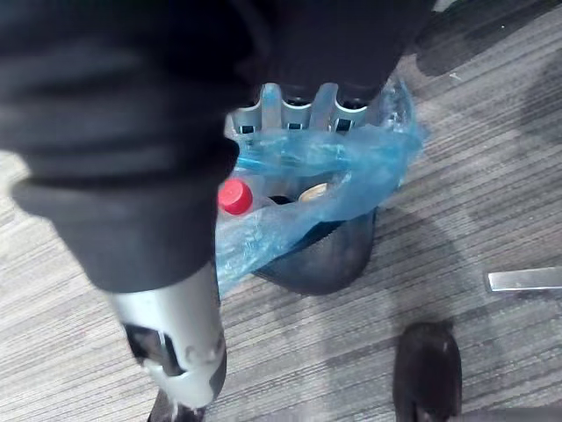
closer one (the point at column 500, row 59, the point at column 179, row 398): The point at column 179, row 398.
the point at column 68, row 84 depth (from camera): 0.064 meters.
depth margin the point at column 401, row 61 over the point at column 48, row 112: 0.411 meters.
